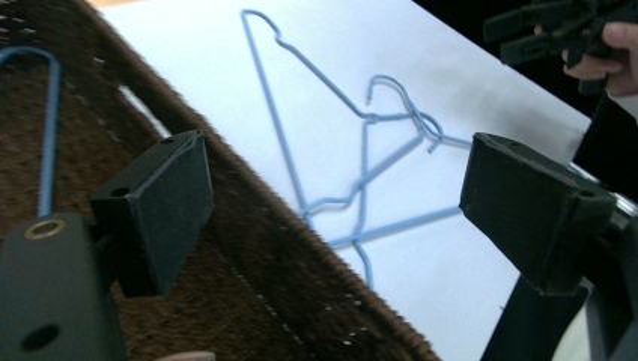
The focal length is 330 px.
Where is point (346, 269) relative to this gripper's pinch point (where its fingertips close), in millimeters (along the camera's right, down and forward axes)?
(6, 39, 19)

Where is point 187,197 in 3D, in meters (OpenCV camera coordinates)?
(-0.035, 0.004, 0.086)

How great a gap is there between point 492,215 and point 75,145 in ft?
0.957

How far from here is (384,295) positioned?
0.256 metres

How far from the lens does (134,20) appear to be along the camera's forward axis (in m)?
0.361

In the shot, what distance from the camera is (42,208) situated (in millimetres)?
220

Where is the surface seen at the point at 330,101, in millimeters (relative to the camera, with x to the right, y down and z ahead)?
(13, -90, 370)

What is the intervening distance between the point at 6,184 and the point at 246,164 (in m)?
0.200

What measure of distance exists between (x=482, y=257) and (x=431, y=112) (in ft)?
0.630

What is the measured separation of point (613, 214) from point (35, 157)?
323 mm

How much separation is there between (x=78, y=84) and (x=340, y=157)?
235mm

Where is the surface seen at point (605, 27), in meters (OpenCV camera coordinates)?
(0.274, -0.147, 0.311)

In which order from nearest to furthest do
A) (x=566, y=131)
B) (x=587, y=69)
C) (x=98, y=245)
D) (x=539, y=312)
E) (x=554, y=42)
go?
1. (x=98, y=245)
2. (x=539, y=312)
3. (x=554, y=42)
4. (x=587, y=69)
5. (x=566, y=131)

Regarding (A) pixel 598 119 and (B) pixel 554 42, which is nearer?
(B) pixel 554 42

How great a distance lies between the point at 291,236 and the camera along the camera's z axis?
5.43 inches

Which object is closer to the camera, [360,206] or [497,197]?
[497,197]

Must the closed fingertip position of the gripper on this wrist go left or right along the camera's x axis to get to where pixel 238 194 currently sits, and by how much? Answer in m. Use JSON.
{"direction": "left", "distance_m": 0.042}

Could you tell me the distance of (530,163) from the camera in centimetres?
7.7

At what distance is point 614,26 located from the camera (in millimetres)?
306

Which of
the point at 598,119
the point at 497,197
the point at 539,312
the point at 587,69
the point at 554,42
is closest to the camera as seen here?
the point at 497,197

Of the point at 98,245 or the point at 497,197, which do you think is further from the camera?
the point at 497,197

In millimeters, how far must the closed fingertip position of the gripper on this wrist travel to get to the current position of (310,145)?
220

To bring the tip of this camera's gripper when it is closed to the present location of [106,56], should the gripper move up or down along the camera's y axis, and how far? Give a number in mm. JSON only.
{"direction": "up", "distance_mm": 66}

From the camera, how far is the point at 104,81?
0.207 metres

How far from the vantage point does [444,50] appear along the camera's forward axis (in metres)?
0.514

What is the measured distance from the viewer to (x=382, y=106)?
0.391m

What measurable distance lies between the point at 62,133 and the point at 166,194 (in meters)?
0.250
